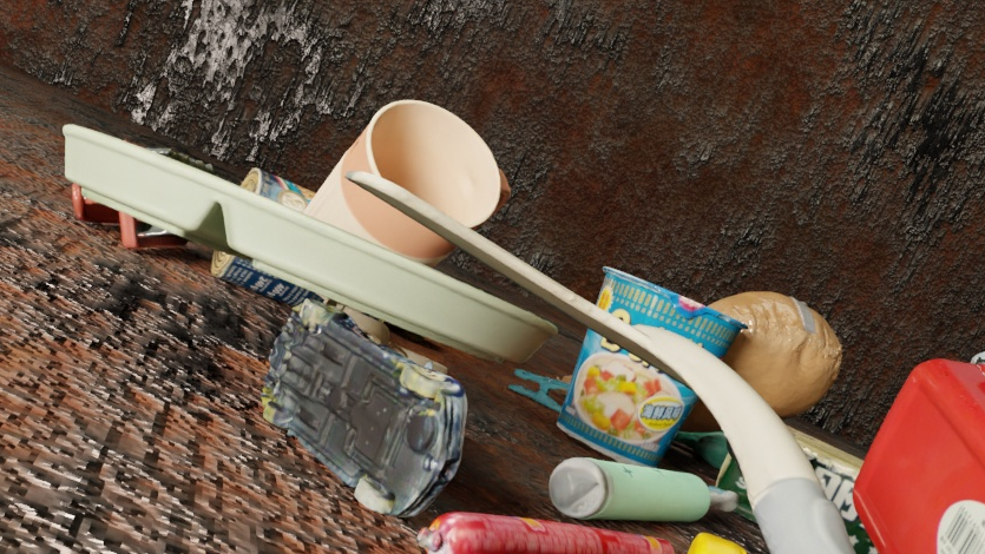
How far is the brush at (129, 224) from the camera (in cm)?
70.0
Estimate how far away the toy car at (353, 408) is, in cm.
37.4
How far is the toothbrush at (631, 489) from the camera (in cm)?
54.5
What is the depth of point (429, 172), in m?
0.59
